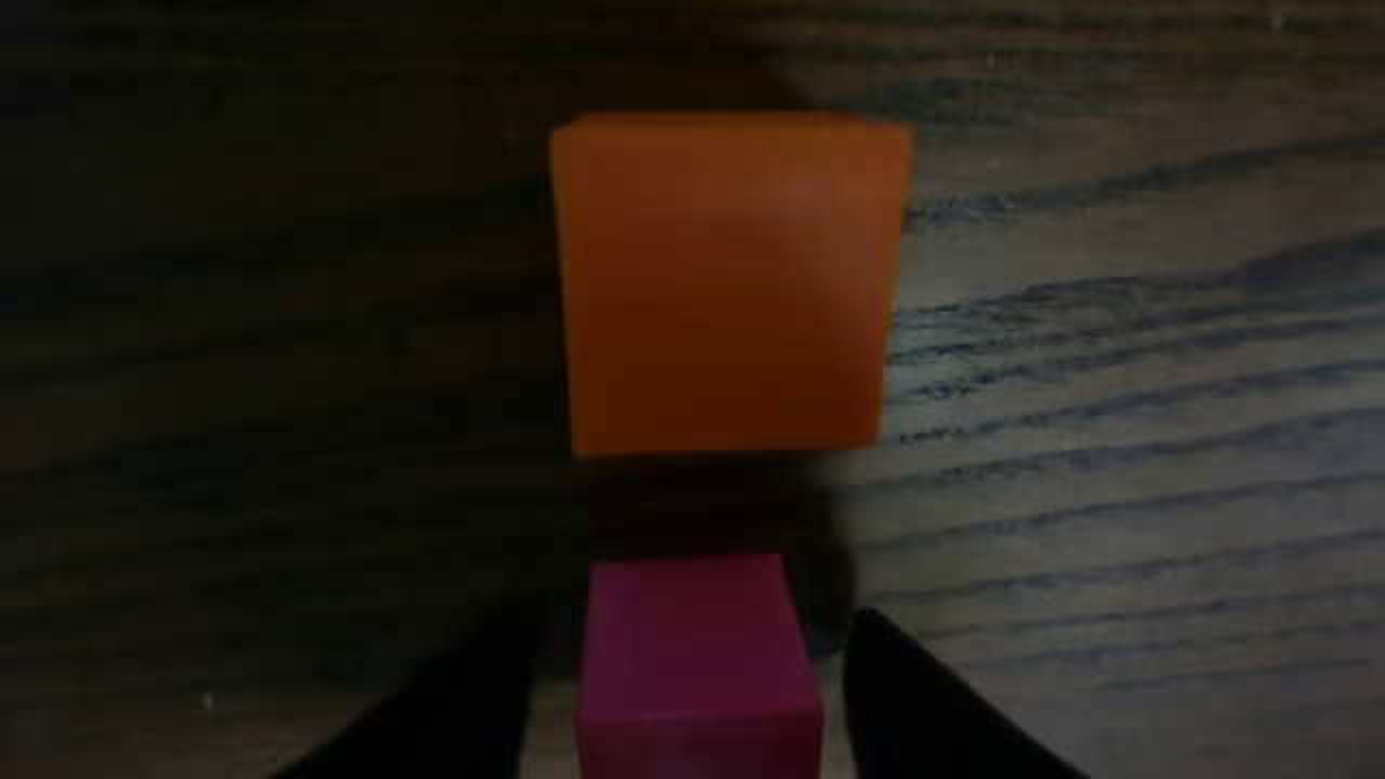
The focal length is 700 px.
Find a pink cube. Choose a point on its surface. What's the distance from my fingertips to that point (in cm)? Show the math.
Where the fingertips would meet: at (678, 650), depth ≈ 9.6 cm
Pink cube: at (697, 693), depth ≈ 7.4 cm
Forward = object depth - fingertip depth = 7.4 - 9.6 = -2.2 cm
Right of the fingertips ≈ 0.2 cm
Down from the fingertips ≈ -0.4 cm
Straight-line distance = √(forward² + right² + down²) = √((-2.2)² + 0.2² + (-0.4)²) = 2.2 cm
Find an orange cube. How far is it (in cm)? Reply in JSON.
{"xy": [726, 284], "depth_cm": 5.3}
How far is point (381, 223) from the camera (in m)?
0.075
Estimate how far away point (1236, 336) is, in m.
0.085
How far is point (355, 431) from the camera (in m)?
0.084
